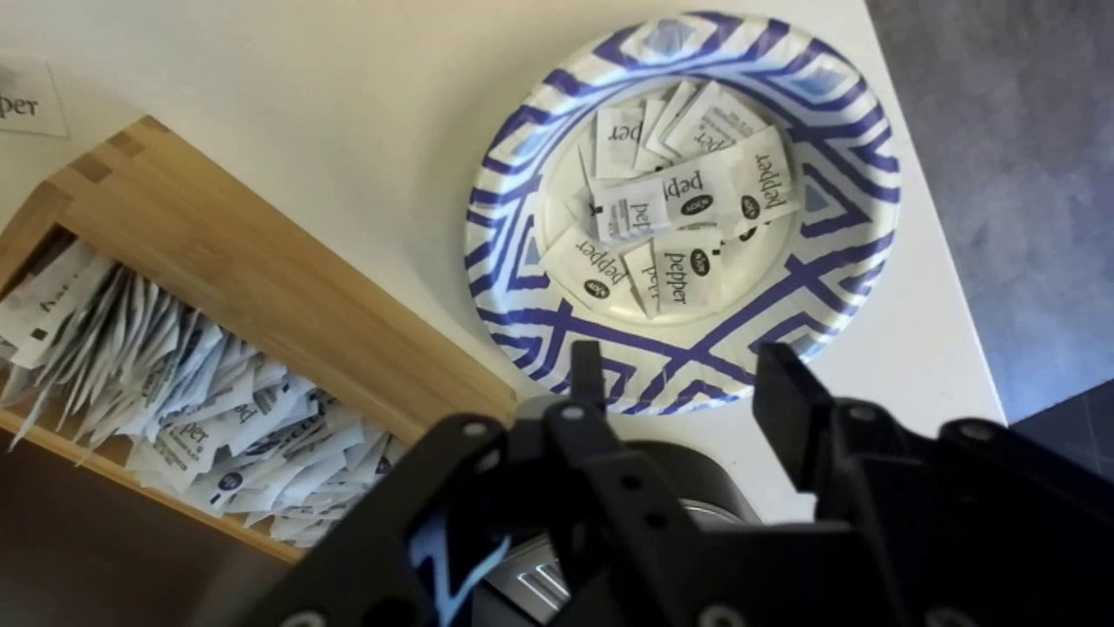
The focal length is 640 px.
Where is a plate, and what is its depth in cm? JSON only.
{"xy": [849, 201], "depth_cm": 22.1}
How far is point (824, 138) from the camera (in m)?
0.211
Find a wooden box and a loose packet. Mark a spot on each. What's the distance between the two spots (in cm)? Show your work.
Wooden box: at (288, 288), depth ≈ 20.1 cm
Loose packet: at (30, 97), depth ≈ 20.5 cm
Offset in the image plane ≈ 10.5 cm
Depth offset = 20.5 - 20.1 = 0.4 cm
Straight-line distance = √(offset in the image plane² + depth offset²) = √(10.5² + 0.4²) = 10.5 cm
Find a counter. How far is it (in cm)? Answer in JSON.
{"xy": [349, 104], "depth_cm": 21.6}
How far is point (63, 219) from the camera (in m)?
0.155
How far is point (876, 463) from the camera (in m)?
0.102
